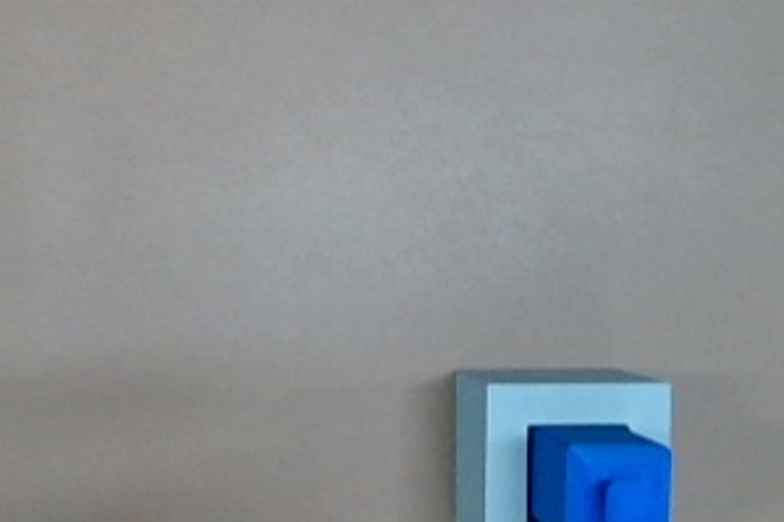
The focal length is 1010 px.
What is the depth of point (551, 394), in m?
0.497
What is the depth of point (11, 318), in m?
0.575
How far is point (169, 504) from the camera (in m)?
0.580
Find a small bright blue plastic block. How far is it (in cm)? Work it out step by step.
Position in the image: (596, 473)
Edge pixels: (530, 486), (669, 486)
Apparent span = 669 − 530 = 139 px
Physical span ≈ 6.5 cm
Depth = focal length × physical span / apparent span = 1010 × 6.5 / 139 = 47.2 cm
